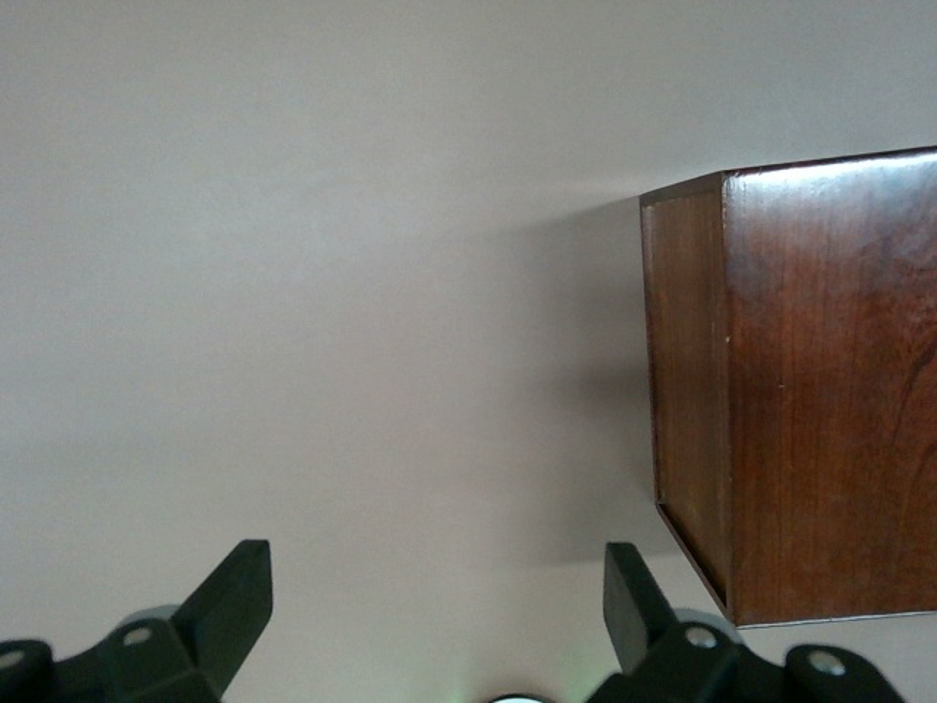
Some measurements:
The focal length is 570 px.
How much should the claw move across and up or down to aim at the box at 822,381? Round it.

The horizontal and vertical correction to target the box at 822,381 is 26 centimetres to the right and 2 centimetres up.

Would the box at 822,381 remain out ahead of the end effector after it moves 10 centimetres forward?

Yes.

